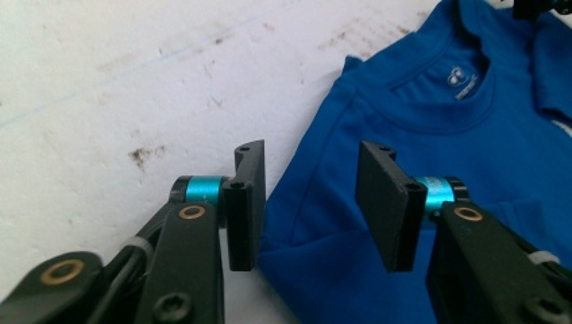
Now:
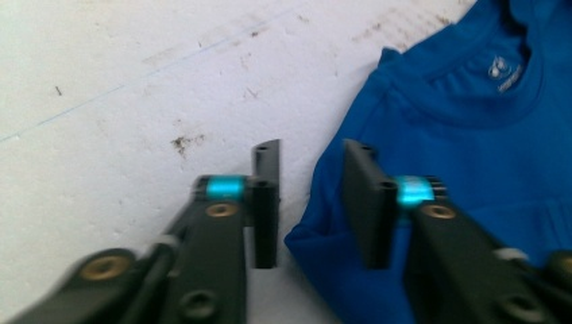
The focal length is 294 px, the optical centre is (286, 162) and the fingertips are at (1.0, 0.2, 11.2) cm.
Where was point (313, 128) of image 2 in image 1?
[279, 137]
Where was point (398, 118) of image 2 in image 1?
[363, 125]
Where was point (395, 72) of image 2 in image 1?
[360, 80]
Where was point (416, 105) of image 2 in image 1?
[380, 113]
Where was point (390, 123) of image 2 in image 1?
[356, 131]
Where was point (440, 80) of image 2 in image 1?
[402, 88]
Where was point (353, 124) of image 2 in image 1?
[319, 133]
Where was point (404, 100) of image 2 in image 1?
[368, 108]
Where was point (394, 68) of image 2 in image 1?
[358, 76]
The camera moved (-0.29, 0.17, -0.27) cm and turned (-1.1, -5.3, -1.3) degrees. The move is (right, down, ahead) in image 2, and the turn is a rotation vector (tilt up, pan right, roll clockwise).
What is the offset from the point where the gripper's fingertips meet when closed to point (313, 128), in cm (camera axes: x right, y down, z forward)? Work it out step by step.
Same point in image 1: (279, 137)
Lens distortion: small
Corrected for the turn = (279, 137) rotated by (1.1, 5.3, 1.3) degrees = (307, 131)
Parallax in x = 307 - 313 = -6 px, too small to triangulate
Depth ≈ 13.5 cm
Right of the camera = (x - centre x) · depth / focal length = (313 - 286) · 13.5 / 294 = 1.2 cm
Down from the camera = (y - centre y) · depth / focal length = (128 - 162) · 13.5 / 294 = -1.6 cm
Offset = (right, down, depth) - fingertips = (1.2, -1.6, 13.5) - (1.0, 0.2, 11.2) = (0.2, -1.8, 2.3) cm
Between the fingers? no
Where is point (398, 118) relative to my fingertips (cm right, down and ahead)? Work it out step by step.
Same point in image 1: (363, 125)
Lens distortion: small
Corrected for the turn = (363, 125) rotated by (1.1, 5.3, 1.3) degrees = (394, 120)
Parallax in x = 394 - 398 = -4 px, too small to triangulate
Depth ≈ 13.4 cm
Right of the camera = (x - centre x) · depth / focal length = (398 - 286) · 13.4 / 294 = 5.1 cm
Down from the camera = (y - centre y) · depth / focal length = (118 - 162) · 13.4 / 294 = -2.0 cm
Offset = (right, down, depth) - fingertips = (5.1, -2.0, 13.4) - (1.0, 0.2, 11.2) = (4.1, -2.2, 2.2) cm
Between the fingers? no
